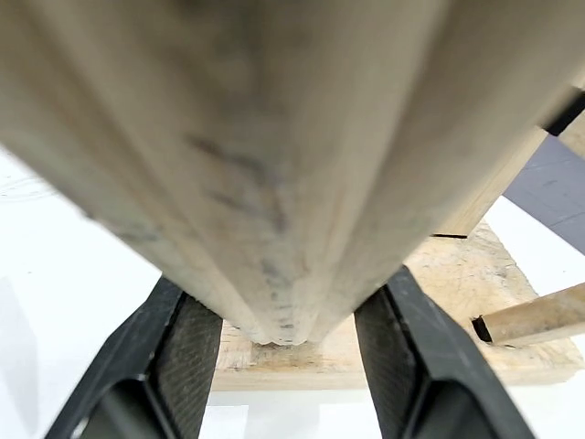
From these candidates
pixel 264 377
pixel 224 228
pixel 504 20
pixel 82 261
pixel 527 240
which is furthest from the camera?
pixel 527 240

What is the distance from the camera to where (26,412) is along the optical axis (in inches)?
5.13

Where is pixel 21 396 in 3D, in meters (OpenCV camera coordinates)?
(-0.133, 0.079, 0.134)

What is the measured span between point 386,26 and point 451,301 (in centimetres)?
17.9

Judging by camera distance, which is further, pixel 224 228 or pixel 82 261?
pixel 82 261

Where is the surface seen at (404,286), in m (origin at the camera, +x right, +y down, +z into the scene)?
(0.028, 0.012, 0.067)

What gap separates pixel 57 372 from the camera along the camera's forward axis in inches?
5.65

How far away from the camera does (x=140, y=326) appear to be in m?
0.06

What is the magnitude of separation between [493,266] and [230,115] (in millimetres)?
223

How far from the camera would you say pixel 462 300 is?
6.75 inches

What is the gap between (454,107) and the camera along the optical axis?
0.113 feet

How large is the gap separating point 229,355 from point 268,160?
11.5 centimetres

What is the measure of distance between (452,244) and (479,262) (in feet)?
0.07

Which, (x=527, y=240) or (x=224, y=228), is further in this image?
(x=527, y=240)

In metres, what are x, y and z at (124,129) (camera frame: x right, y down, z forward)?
(-0.021, -0.014, 0.035)

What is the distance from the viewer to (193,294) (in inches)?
2.62

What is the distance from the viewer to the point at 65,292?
0.568ft

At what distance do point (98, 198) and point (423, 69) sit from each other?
0.155 ft

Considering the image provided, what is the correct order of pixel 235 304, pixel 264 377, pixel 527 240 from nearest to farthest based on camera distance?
pixel 235 304
pixel 264 377
pixel 527 240

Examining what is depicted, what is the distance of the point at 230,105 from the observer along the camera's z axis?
0.110ft

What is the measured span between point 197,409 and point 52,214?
0.22m

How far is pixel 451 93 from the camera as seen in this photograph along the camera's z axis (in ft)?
0.11
